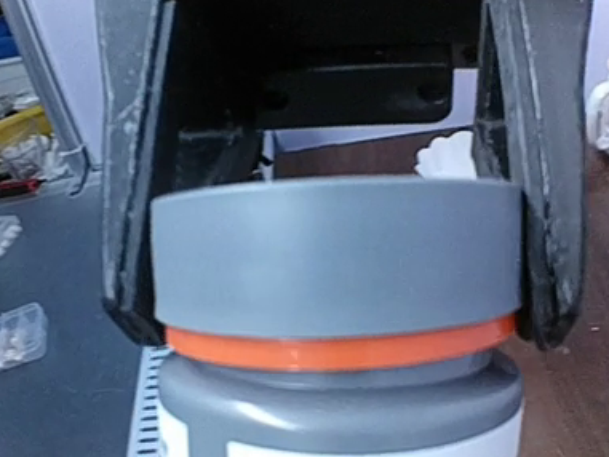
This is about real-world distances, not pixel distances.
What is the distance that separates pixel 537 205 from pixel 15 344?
1.901 ft

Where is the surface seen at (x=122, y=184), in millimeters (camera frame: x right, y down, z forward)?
(-26, -6, 76)

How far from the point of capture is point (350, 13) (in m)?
0.115

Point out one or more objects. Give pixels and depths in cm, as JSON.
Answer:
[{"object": "cap", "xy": [336, 261], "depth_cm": 5.3}]

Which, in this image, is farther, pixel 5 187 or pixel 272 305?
pixel 5 187

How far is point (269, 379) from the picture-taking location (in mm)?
57

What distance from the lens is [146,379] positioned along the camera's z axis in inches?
18.57

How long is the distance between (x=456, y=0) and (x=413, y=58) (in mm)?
19

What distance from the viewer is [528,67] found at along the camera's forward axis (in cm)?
6.9

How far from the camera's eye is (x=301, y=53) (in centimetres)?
12.8

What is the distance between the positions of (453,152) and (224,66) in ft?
1.733

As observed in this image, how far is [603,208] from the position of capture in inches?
21.44

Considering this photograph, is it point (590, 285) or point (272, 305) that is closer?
point (272, 305)

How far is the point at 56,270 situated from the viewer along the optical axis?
2.015ft

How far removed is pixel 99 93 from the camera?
28.21 inches

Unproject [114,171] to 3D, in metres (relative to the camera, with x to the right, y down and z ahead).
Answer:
(-0.028, -0.008, 0.076)

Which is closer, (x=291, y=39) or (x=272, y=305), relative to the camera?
(x=272, y=305)

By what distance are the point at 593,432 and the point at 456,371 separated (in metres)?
0.390
